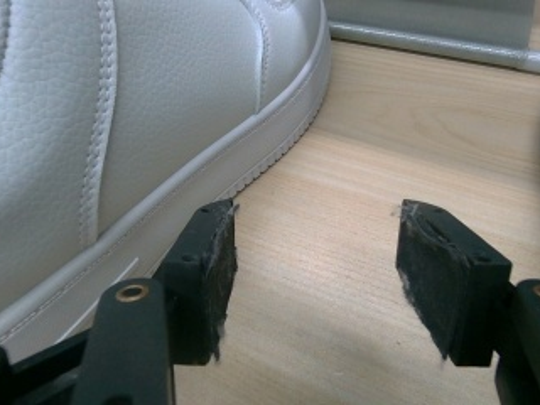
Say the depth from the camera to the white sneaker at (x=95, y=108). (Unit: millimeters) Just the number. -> 92
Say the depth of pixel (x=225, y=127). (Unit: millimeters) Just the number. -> 139
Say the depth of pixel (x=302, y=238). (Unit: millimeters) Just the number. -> 148
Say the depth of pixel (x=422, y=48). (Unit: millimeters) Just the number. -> 234
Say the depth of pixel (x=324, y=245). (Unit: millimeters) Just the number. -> 145
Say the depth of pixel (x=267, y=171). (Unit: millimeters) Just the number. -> 176
